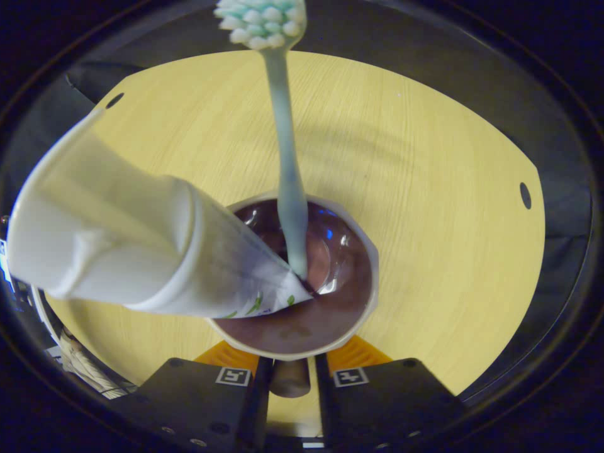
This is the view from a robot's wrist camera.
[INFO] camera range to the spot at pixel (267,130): 18.6 centimeters
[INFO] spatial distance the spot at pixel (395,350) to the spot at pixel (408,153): 24.2 centimeters
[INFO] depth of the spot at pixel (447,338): 16.2 centimeters
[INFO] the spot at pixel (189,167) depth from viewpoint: 17.8 centimeters
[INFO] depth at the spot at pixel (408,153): 18.9 centimeters
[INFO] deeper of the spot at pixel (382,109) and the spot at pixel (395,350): the spot at pixel (382,109)
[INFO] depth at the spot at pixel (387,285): 17.1 centimeters
